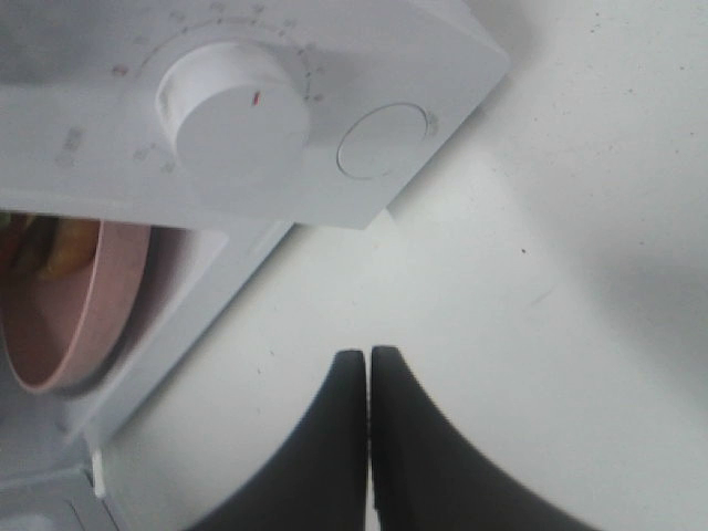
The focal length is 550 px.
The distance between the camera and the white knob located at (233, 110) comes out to 130 mm.
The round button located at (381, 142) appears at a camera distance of 181 mm.
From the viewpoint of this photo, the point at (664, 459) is 159 mm away.
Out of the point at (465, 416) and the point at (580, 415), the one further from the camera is the point at (465, 416).
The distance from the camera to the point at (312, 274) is 270 mm.
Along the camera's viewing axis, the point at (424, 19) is 149 mm out.
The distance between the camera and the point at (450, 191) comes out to 221 mm.
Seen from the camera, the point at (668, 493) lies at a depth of 157 mm.
